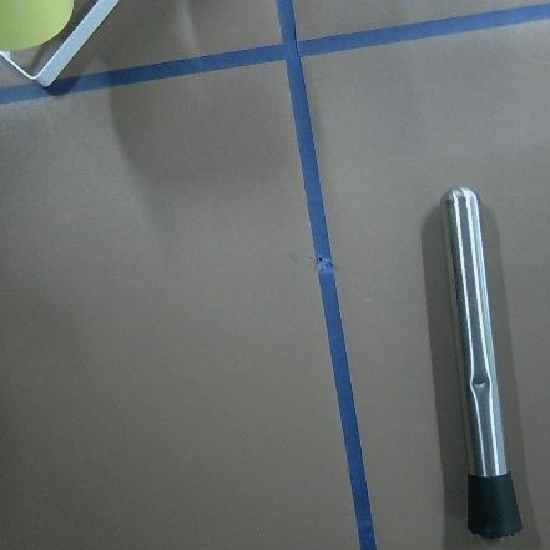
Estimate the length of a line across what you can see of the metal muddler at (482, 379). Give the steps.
Actual size ≈ 20.6 cm
Edges: (468, 188), (495, 536)
Size in the image = √((495 − 468)² + (536 − 188)²) = 349 px
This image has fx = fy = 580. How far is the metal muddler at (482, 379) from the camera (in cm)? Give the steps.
Depth = focal length × actual size ÷ size in the image = 580 × 20.6 ÷ 349 = 34.2 cm
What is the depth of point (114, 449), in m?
0.362
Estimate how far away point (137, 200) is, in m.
0.360
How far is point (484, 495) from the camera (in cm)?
34.4
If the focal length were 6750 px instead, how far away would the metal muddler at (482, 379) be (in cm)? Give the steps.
Depth = focal length × actual size ÷ size in the image = 6750 × 20.6 ÷ 349 = 398.4 cm
